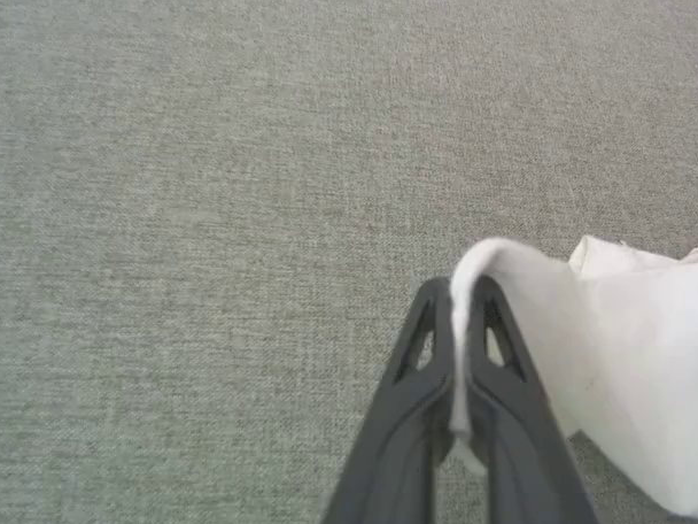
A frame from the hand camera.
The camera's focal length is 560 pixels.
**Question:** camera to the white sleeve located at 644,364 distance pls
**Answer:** 12.9 centimetres

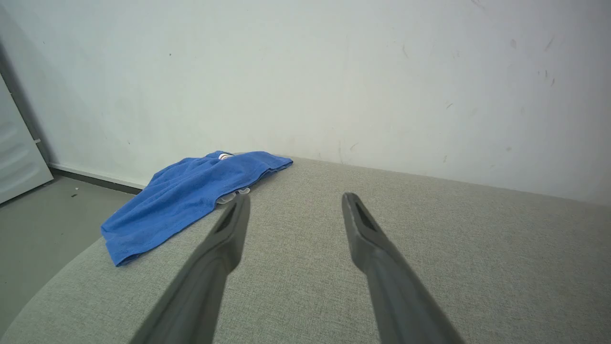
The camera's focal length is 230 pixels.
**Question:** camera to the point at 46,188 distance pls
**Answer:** 105.8 centimetres

